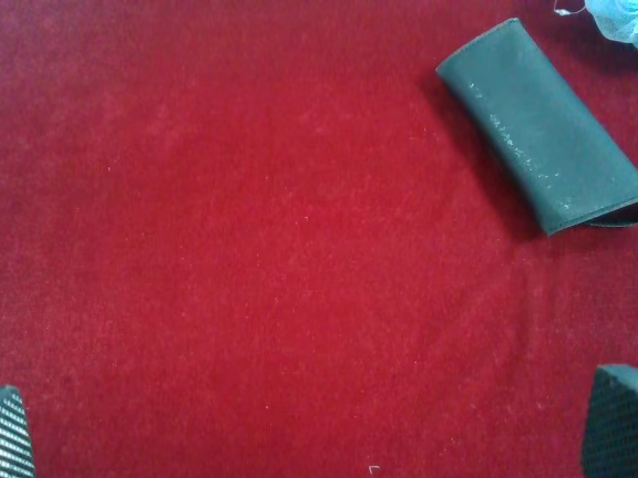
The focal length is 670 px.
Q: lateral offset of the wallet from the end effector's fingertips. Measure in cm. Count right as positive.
16.5
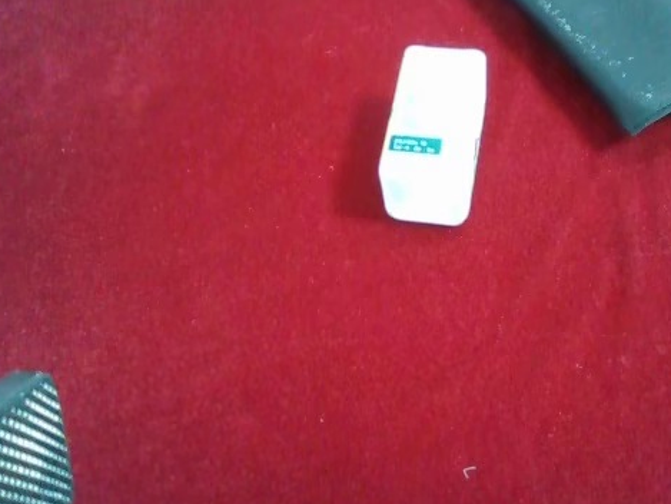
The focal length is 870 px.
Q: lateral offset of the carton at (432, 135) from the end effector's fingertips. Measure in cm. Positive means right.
1.6
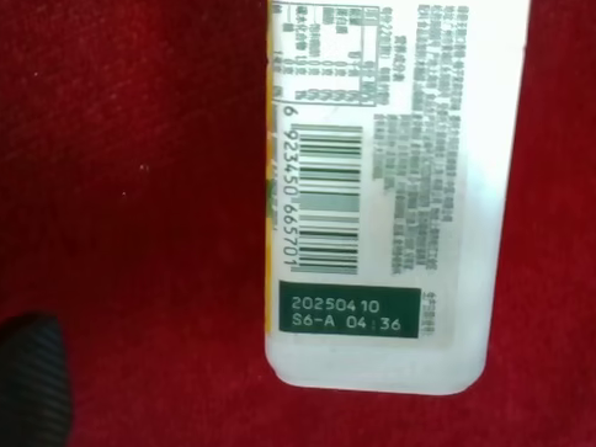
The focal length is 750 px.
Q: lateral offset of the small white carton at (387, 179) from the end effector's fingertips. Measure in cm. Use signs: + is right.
0.4
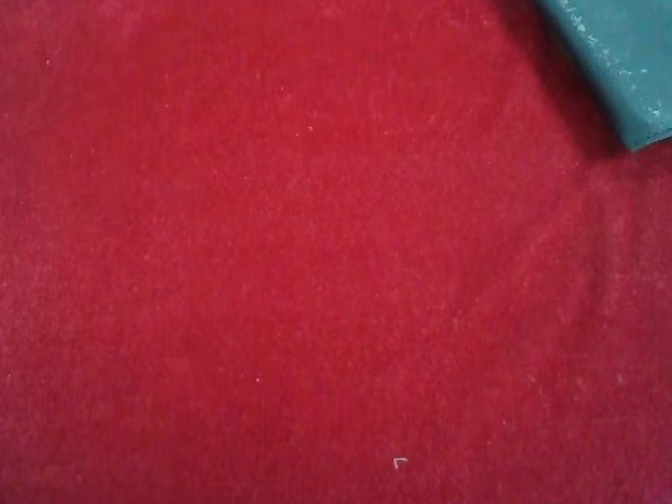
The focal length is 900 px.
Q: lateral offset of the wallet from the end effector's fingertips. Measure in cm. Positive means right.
16.5
